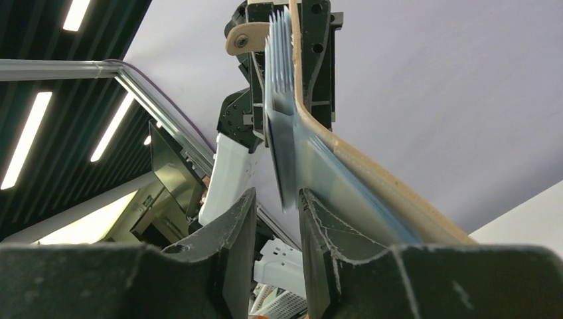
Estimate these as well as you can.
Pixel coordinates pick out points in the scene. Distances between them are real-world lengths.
Between pixel (267, 295) and pixel (125, 234), the distance is 387 cm.
Looking through the camera, pixel (208, 253) is about 7 cm away.
The camera is separated from pixel (77, 120) by 287 cm.
The distance from the camera to pixel (267, 295) is 105 cm.
